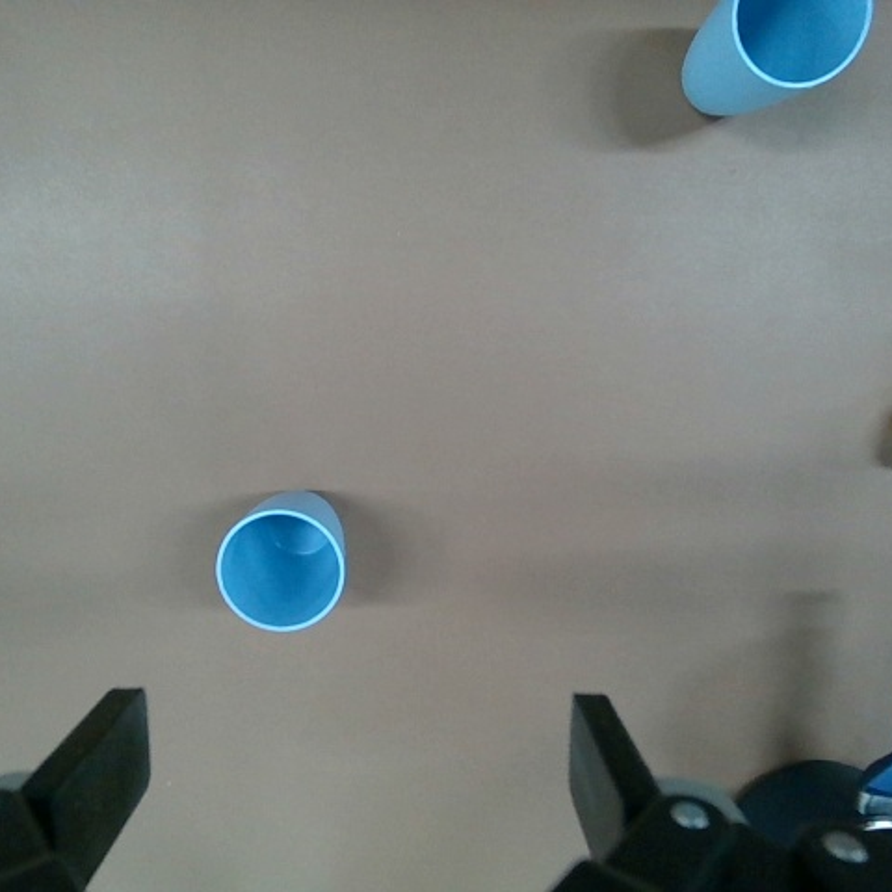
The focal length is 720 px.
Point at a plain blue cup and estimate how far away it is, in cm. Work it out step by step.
Position in the image: (770, 32)
Edges: (686, 58), (853, 58)
Apparent span = 853 - 686 = 167 px
Real span ≈ 10.0 cm
Distance = focal length × real span / apparent span = 720 × 10.0 / 167 = 43.1 cm
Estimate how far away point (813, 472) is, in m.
0.552
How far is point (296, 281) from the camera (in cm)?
51.5
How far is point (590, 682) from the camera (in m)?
0.580
